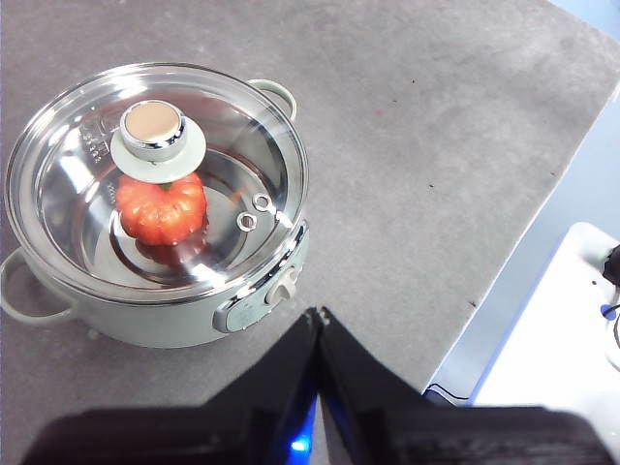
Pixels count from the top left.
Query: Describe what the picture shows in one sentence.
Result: A gripper points toward a grey surface where a light-coloured, glass-lidded cooking vessel holds a red-orange pumpkin-shaped item, with a white object partly visible at the right.
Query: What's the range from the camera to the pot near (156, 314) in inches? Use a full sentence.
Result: The depth of the pot near (156, 314) is 13.2 inches.
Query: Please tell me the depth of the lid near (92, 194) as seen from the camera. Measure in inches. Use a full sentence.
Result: From the viewpoint of this photo, the lid near (92, 194) is 16.5 inches away.
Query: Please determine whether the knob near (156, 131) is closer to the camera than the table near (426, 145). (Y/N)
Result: Y
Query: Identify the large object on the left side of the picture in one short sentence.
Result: It is a pot with a transparent lid.
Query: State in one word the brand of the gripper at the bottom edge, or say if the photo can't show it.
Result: Unknown
